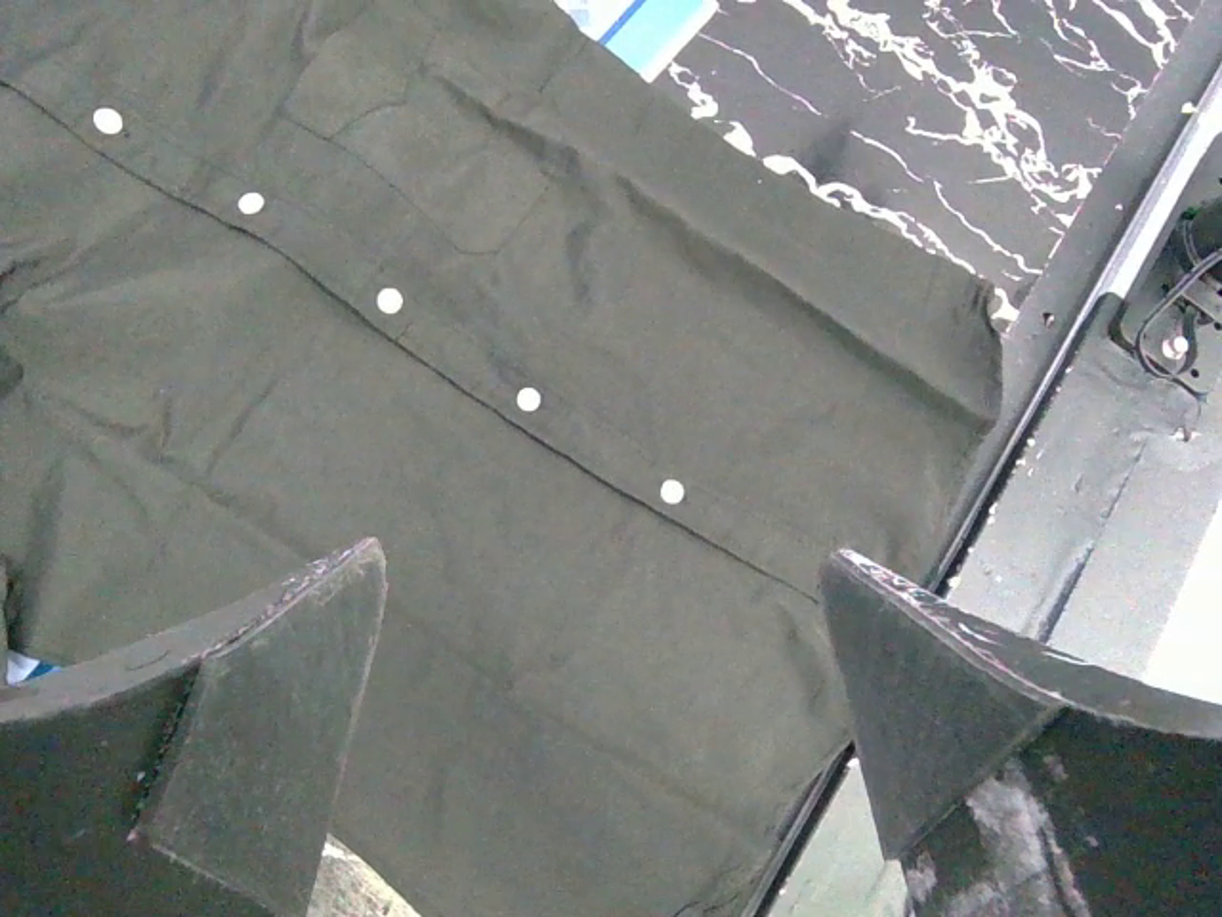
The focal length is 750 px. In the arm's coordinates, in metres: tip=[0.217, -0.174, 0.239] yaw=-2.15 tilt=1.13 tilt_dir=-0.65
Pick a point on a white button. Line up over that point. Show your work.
White button: at (107, 119)
Where the gripper would land: (540, 622)
Error right in the image ~ -0.228 m
Error up in the image ~ 0.242 m
Image right, in the arm's axes = (cos(yaw), sin(yaw)) = (cos(-2.15), sin(-2.15)) = (-0.547, -0.837)
Image up, in the arm's axes = (-sin(yaw), cos(yaw)) = (0.837, -0.547)
Move = error right * image right + error up * image up = -0.228 * (-0.547, -0.837) + 0.242 * (0.837, -0.547) = (0.327, 0.058) m
Goal = tip + move = (0.217, -0.174) + (0.327, 0.058) = (0.544, -0.116) m
Distance to move = sqrt(0.327**2 + 0.058**2) = 0.332 m
Lined up before moving (within 0.02 m)? 0.332 >= 0.02, so no
